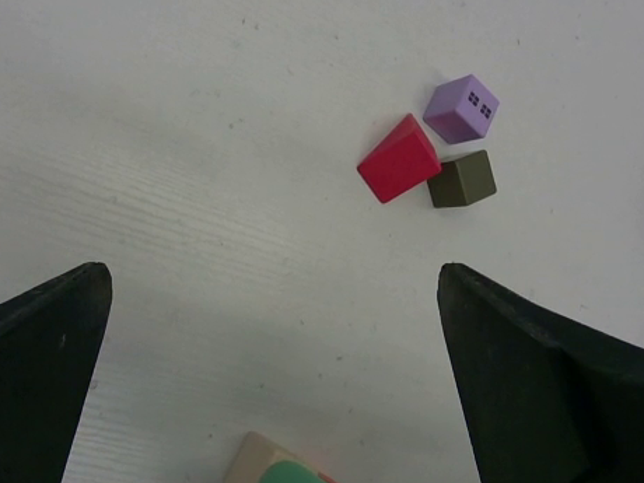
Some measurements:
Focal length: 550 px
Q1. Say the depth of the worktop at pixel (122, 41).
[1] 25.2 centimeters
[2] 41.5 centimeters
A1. [1] 25.2 centimeters

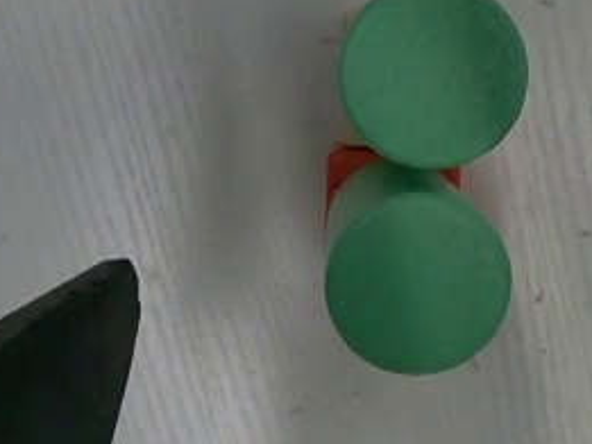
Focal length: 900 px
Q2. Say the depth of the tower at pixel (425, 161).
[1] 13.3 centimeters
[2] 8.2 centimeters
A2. [1] 13.3 centimeters

